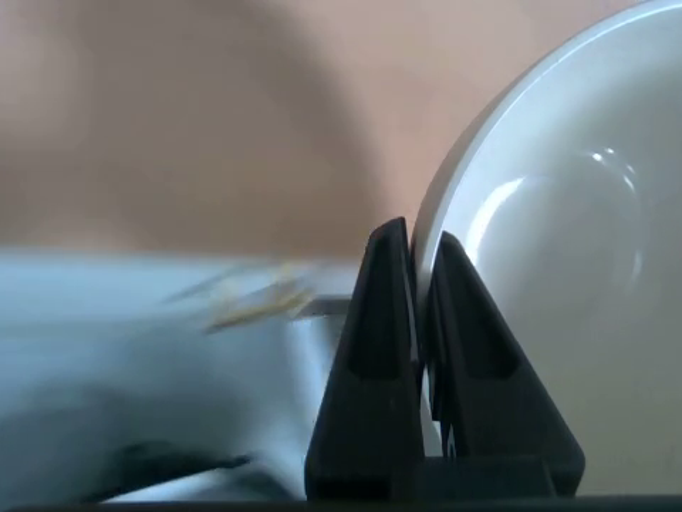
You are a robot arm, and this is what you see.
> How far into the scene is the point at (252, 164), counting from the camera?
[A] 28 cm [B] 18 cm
B
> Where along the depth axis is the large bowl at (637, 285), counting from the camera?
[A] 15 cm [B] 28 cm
A
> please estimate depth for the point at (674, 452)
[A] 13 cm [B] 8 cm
A
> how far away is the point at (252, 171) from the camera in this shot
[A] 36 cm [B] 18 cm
B
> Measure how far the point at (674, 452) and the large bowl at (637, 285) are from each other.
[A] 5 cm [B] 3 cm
A
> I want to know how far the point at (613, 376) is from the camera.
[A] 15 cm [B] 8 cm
A
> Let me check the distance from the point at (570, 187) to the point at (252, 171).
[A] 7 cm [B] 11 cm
B
